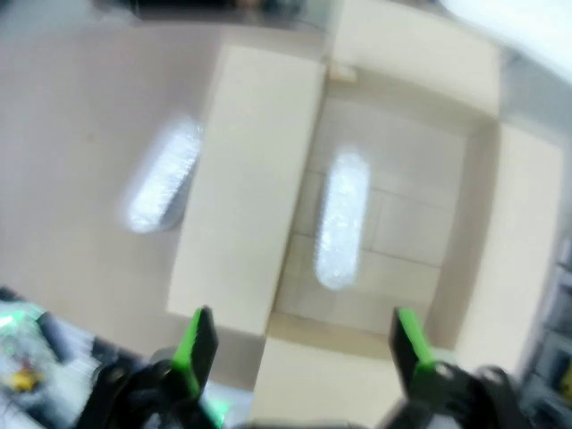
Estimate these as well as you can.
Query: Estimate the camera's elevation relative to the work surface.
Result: 478 millimeters
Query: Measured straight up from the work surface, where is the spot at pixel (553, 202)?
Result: 102 millimeters
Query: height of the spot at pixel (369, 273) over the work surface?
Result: 0 millimeters
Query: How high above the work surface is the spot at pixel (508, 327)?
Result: 104 millimeters
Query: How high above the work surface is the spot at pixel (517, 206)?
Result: 101 millimeters
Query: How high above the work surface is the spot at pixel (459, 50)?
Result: 99 millimeters
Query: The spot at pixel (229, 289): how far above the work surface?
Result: 114 millimeters
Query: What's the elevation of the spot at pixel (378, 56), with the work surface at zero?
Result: 100 millimeters
